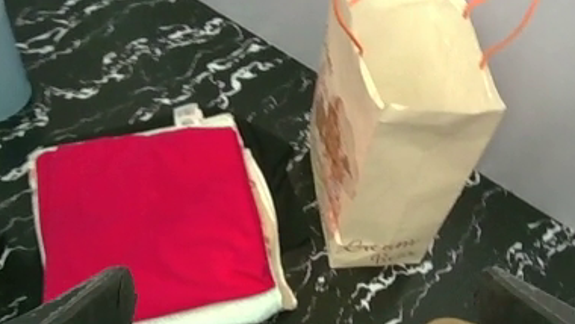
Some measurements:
Q: You're trying to reach the bag at [406, 112]. Move left or right?
A: For the bag at [406, 112], it's right.
Q: Is the bag at [406, 112] still farther away than 4.7 inches along the line the tool tip is pointing? True or false?
A: true
